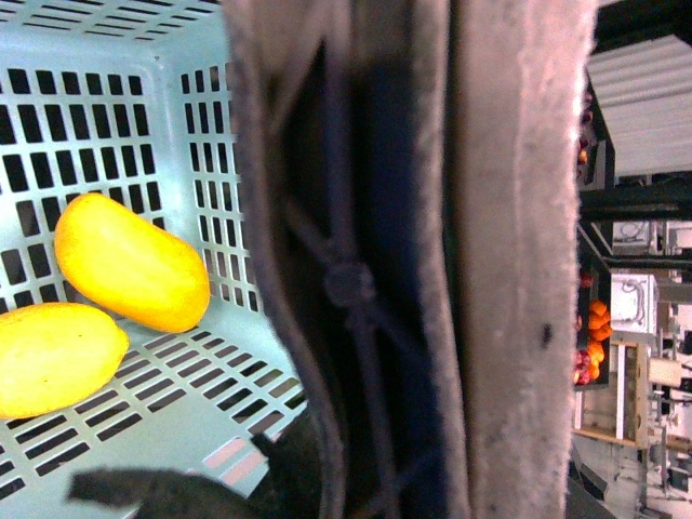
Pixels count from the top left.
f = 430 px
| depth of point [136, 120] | 295 millimetres |
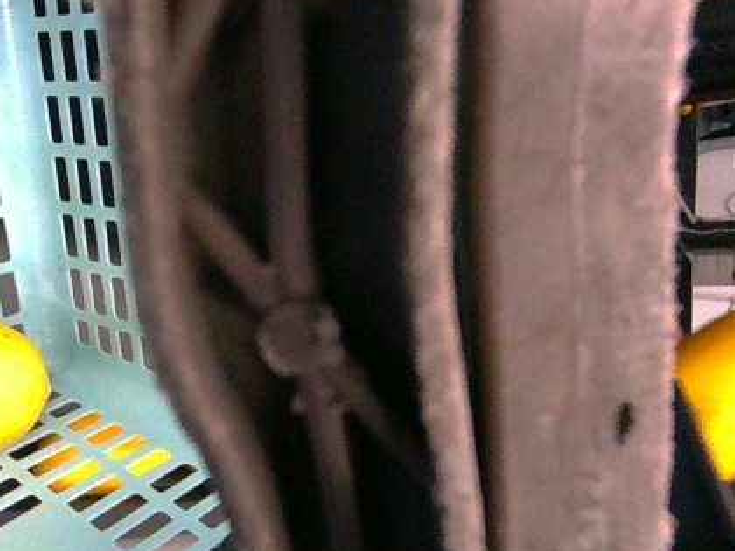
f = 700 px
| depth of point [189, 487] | 271 millimetres |
